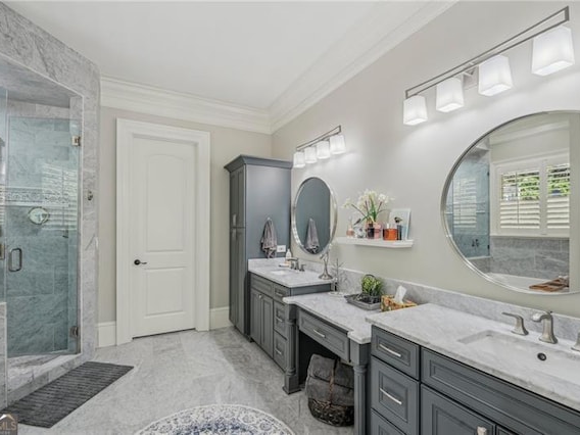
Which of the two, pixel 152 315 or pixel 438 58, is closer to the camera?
pixel 438 58

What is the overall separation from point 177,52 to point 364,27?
5.44 feet

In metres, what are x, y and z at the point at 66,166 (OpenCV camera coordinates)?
(-2.22, -0.50, 2.91)

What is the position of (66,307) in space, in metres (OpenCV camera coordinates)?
(-2.19, 0.89, 2.88)

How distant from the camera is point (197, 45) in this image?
2622mm

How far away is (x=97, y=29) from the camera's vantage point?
241cm

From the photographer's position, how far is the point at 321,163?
309cm

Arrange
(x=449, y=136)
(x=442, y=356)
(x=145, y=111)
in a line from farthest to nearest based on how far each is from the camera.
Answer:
(x=145, y=111), (x=449, y=136), (x=442, y=356)

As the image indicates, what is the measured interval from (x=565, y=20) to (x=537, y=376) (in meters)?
1.46

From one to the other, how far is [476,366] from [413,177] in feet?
4.18

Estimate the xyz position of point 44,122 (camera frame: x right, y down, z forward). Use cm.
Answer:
(-247, -96, 294)

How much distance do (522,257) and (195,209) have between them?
3300mm

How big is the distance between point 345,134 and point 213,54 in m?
1.43

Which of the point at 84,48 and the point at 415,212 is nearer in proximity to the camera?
the point at 415,212

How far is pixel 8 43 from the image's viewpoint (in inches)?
83.7

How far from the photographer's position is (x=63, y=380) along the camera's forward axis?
2.51m

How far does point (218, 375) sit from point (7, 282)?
7.29ft

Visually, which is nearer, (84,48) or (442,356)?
(442,356)

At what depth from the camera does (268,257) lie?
348 cm

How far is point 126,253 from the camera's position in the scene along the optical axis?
3342 millimetres

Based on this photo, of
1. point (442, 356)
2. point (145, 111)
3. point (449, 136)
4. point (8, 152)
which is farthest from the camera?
point (145, 111)

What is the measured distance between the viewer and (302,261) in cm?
335

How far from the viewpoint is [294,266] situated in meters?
3.32
